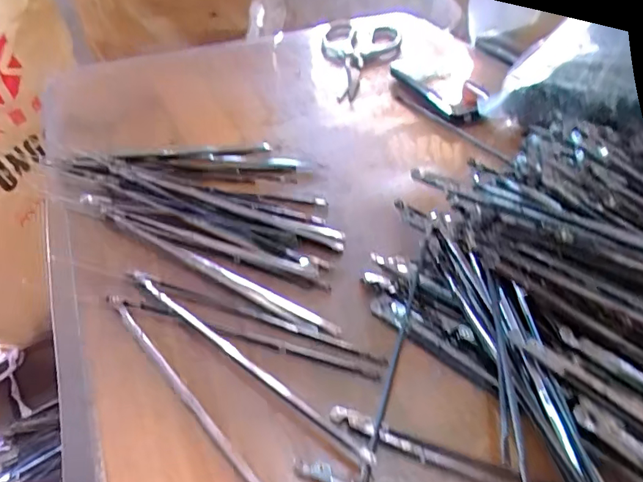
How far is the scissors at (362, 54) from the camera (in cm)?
56.1
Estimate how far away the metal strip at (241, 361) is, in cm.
25.8
